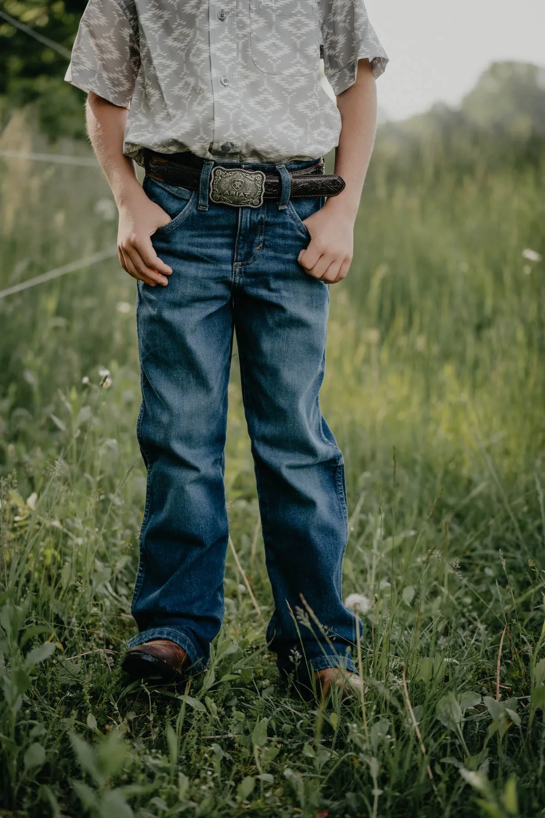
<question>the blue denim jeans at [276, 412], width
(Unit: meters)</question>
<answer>Looks like 0.27 m.</answer>
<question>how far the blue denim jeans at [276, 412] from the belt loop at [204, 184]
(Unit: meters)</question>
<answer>My estimate is 0.34 m.</answer>
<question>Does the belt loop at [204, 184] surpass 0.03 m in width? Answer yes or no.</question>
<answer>No.</answer>
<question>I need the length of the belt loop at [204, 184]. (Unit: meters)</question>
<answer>I'd guess 0.07 m.</answer>
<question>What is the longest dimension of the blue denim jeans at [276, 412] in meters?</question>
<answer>Probably 0.73 m.</answer>
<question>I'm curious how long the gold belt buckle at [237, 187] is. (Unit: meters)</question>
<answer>It comes to about 0.07 m.</answer>
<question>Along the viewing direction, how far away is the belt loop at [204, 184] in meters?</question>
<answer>The depth is 1.49 m.</answer>
